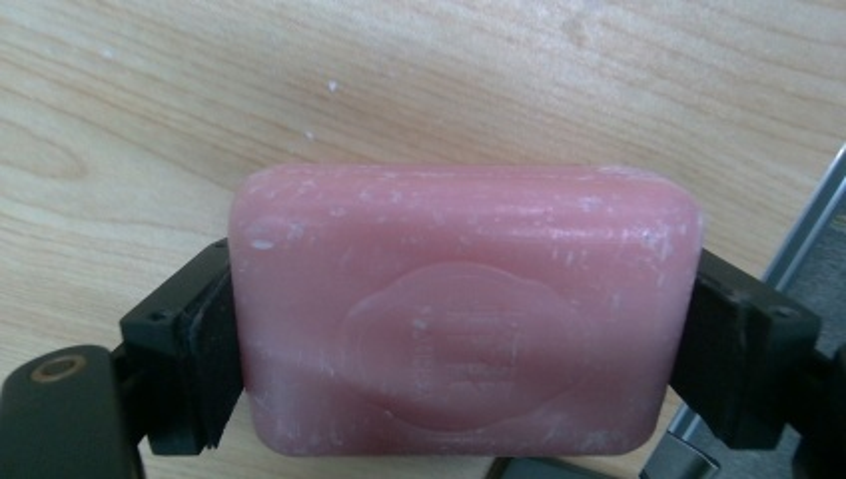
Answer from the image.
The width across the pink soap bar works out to 4.9 centimetres.
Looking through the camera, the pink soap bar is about 6.6 centimetres away.
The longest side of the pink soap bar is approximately 7.2 centimetres.
